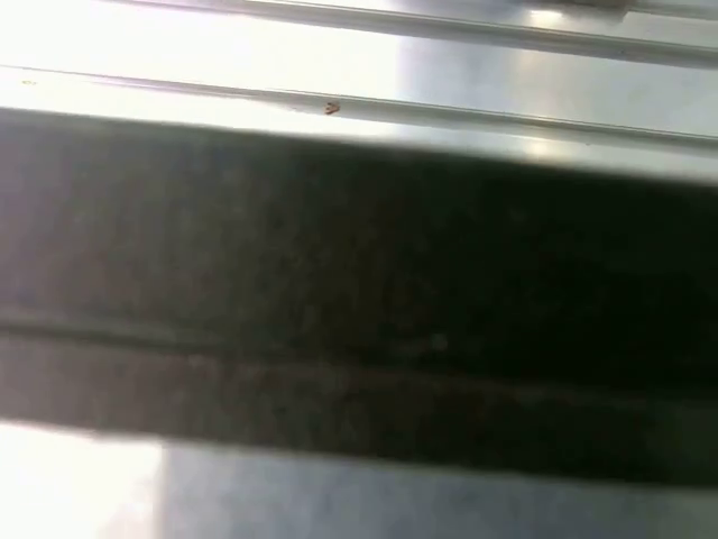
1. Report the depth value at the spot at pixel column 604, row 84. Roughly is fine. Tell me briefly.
Estimated at 196 mm.
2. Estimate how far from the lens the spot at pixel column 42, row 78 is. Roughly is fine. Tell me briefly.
The depth is 192 mm.
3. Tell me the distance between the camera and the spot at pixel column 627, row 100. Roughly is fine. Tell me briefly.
It's 196 mm away.
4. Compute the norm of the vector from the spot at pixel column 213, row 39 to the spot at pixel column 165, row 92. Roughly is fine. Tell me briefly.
Roughly 31 mm.
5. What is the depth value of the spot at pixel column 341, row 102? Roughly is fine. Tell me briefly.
Looks like 196 mm.
